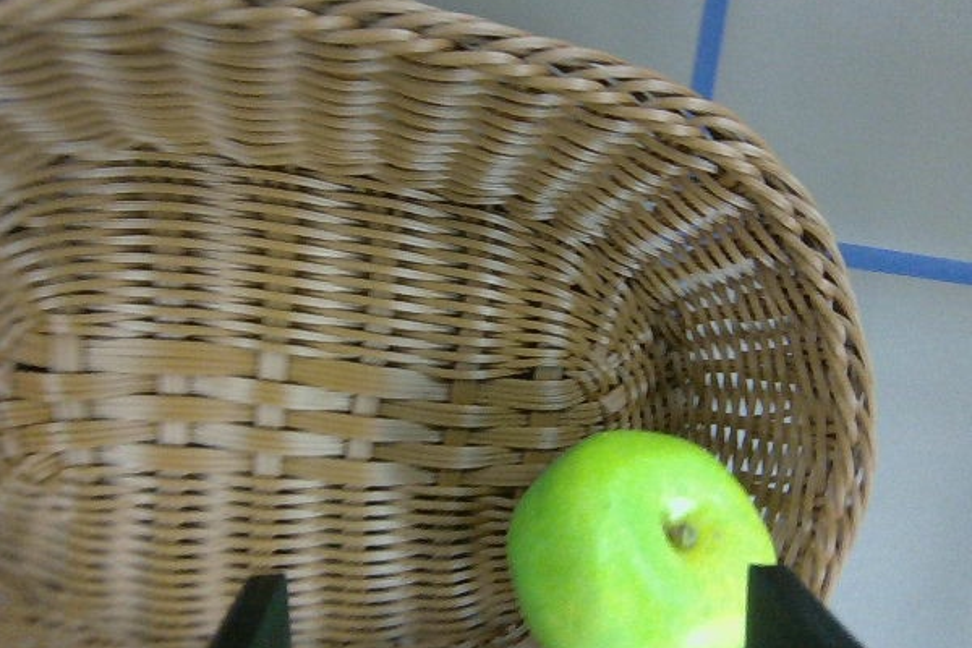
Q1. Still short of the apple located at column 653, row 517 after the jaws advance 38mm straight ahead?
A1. yes

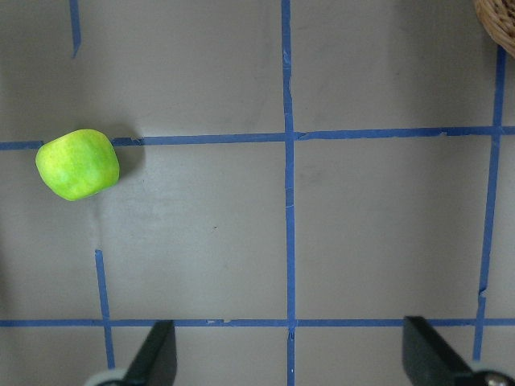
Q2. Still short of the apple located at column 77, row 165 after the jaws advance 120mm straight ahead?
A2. yes

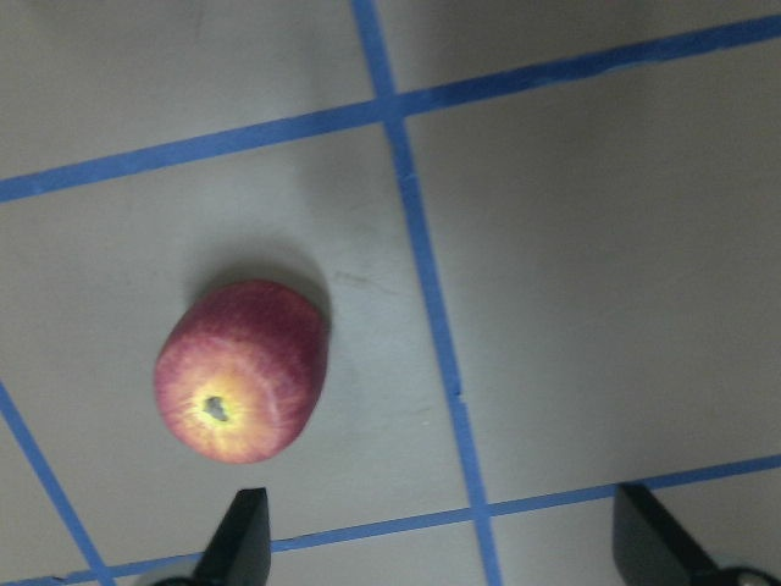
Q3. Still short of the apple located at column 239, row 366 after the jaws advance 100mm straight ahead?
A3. no

